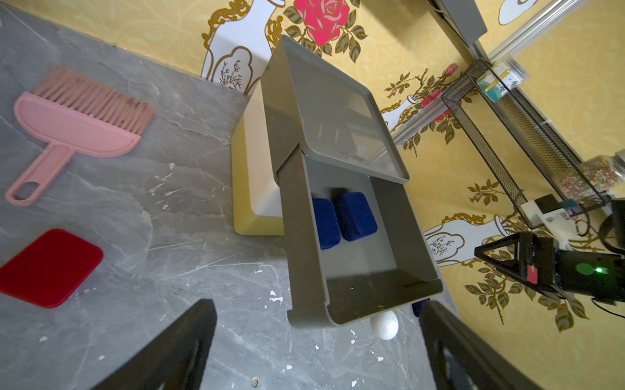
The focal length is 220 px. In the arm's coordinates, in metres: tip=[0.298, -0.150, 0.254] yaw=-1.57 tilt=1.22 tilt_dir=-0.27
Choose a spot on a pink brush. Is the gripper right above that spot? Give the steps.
Pink brush: at (75, 112)
Spot straight below the gripper: (187, 349)
Offset right in the image ≈ -0.224 m
Offset up in the image ≈ 0.238 m
Image right, in the arm's axes = (cos(yaw), sin(yaw)) = (cos(-1.57), sin(-1.57)) = (0.001, -1.000)
Image up, in the arm's axes = (-sin(yaw), cos(yaw)) = (1.000, 0.001)
Move = offset right × image right + offset up × image up = -0.224 × (0.001, -1.000) + 0.238 × (1.000, 0.001) = (0.238, 0.224) m
Target = tip + move = (0.298, -0.150) + (0.238, 0.224) = (0.536, 0.074) m
Length of the move = √(0.238² + 0.224²) = 0.327 m
Lined up (within 0.02 m)? 0.327 ≥ 0.02, so no
